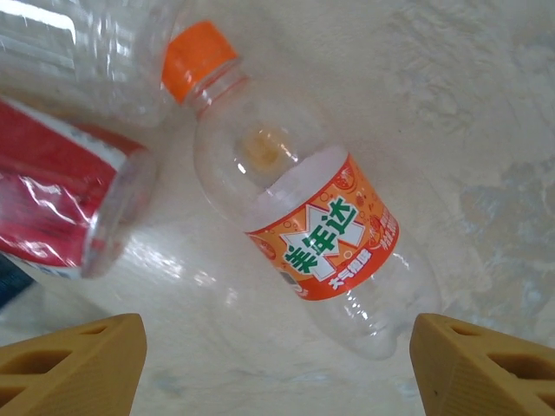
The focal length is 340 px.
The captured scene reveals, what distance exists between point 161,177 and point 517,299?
231 millimetres

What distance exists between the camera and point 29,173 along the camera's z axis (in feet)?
0.371

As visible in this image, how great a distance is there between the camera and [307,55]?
0.540 ft

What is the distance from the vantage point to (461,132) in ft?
0.600

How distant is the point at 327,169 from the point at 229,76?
0.168ft

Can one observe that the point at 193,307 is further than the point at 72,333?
Yes

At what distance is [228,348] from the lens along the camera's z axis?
20.9cm

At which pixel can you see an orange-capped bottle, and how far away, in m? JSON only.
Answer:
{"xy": [316, 238], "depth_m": 0.128}

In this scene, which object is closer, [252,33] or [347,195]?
[347,195]

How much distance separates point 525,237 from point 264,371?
7.15 inches

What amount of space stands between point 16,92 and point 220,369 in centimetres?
18.0

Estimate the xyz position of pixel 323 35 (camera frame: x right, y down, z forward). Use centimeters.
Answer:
(2.3, -8.1, 16.3)

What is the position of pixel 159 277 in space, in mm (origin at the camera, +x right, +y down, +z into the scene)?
(-65, 40, 191)

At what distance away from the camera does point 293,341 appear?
0.694ft

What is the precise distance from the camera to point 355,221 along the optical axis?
0.130m

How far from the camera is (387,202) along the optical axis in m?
0.190

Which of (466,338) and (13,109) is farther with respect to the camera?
(13,109)

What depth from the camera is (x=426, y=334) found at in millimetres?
86
